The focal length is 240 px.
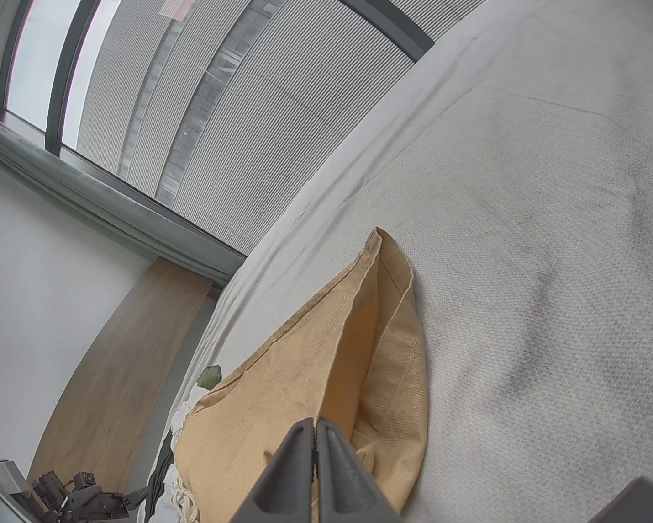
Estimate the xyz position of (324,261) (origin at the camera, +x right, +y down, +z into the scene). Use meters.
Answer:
(-0.003, -0.001, 0.318)

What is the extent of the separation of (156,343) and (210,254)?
1.894ft

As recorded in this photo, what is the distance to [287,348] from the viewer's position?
239 mm

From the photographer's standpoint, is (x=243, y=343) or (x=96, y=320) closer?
(x=243, y=343)

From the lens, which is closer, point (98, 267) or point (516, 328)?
point (516, 328)

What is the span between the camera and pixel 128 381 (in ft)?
2.410

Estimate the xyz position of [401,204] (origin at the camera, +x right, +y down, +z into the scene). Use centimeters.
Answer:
(7.6, -5.9, 23.8)

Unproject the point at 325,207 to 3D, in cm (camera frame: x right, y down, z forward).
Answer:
(-0.2, -10.5, 46.0)

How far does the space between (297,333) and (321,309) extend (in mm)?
40

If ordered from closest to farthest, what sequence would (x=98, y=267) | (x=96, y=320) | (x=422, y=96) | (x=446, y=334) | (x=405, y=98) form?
(x=446, y=334)
(x=422, y=96)
(x=405, y=98)
(x=96, y=320)
(x=98, y=267)

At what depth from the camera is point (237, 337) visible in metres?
0.490

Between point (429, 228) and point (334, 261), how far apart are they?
13.5 centimetres

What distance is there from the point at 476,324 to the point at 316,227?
13.80 inches

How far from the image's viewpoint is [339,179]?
49.9 cm

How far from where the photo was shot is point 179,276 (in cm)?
127.1

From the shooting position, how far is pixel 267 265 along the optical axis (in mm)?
593

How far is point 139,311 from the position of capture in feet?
3.220

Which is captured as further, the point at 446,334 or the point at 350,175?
the point at 350,175

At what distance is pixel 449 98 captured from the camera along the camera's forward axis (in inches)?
11.28

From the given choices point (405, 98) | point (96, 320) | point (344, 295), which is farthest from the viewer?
point (96, 320)

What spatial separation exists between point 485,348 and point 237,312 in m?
0.597

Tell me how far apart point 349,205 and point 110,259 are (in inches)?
59.66

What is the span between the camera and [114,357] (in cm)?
76.1
